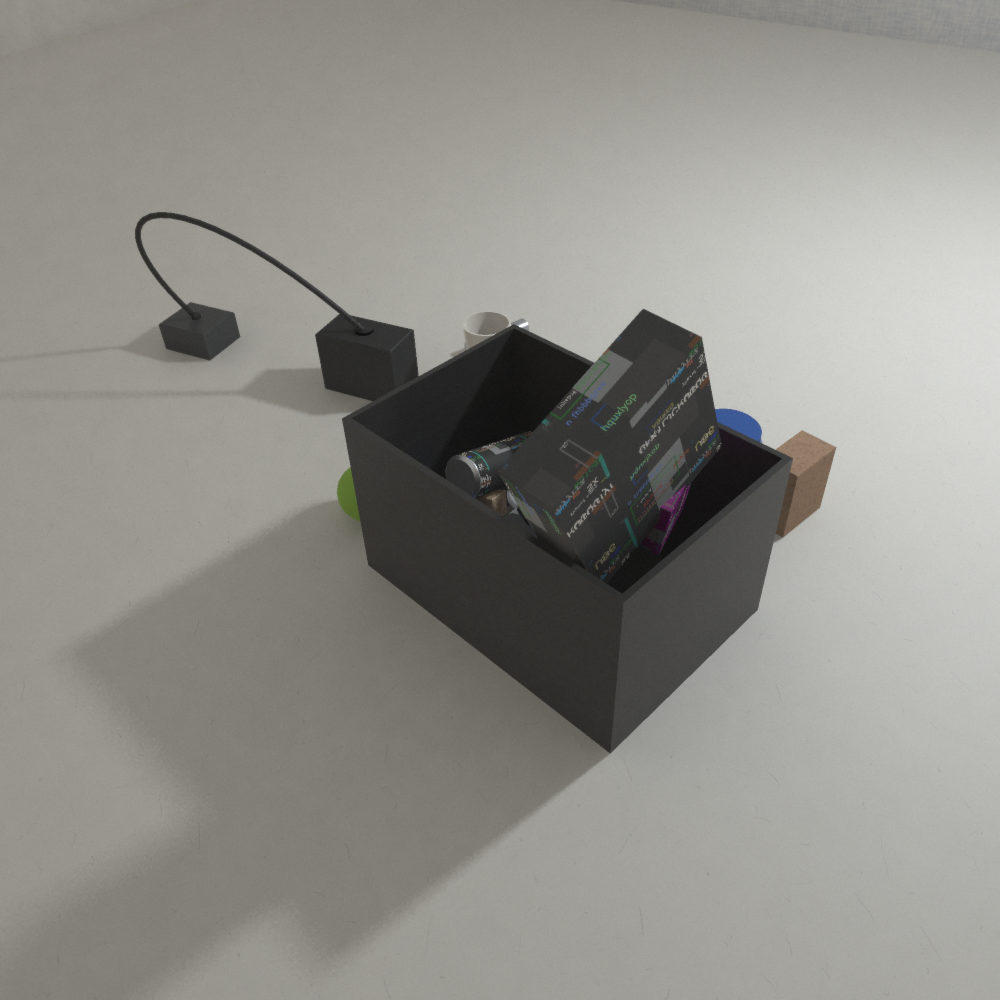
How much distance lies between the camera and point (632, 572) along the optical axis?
1.074m

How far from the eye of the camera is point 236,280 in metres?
1.665

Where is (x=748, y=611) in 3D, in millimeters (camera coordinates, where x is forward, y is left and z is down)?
(1006, -276, 124)

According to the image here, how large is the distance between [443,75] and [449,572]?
2.042m

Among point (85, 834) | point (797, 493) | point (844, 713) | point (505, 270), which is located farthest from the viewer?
point (505, 270)

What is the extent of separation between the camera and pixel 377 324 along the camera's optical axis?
1.338 meters

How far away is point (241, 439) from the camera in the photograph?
4.265 feet

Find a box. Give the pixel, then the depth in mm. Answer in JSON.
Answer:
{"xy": [618, 446], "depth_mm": 731}

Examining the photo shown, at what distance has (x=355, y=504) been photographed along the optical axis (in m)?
1.115

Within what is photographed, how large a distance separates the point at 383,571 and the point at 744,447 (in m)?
0.440

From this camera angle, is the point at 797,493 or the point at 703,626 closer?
the point at 703,626

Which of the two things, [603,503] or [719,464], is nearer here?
[603,503]

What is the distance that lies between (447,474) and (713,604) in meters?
0.325

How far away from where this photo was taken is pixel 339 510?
46.39 inches

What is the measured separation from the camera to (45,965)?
0.759 meters

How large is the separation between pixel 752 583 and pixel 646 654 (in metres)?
0.195

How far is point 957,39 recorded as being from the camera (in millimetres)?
2591

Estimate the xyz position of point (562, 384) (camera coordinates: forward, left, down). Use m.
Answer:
(1.070, -0.074, -0.136)
